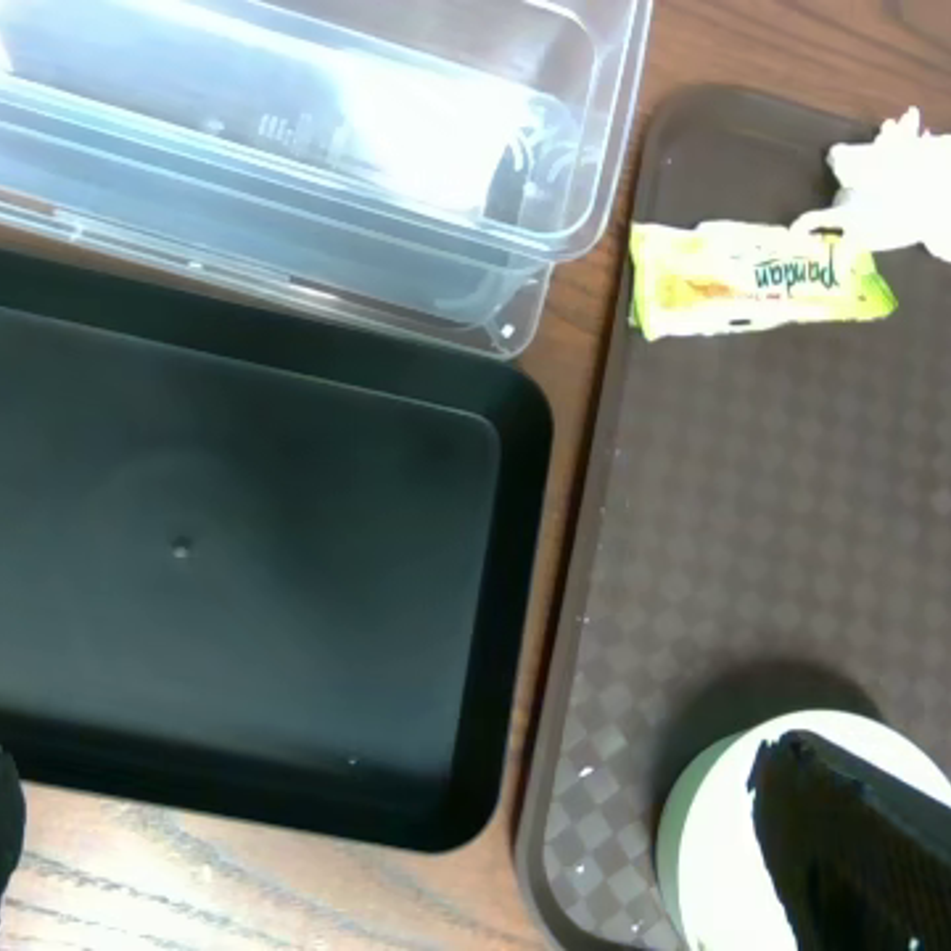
> Pulling the brown serving tray at (854,519) toward the side edge of the photo it's farthest from: right or left?
left
> Is the black tray at (143,556) closer to the image's right edge than to its left edge?
no
> Of the two upright gridlines in a rule-of-thirds overlay, which one, left or right, is closer to the black tray at (143,556)?
left
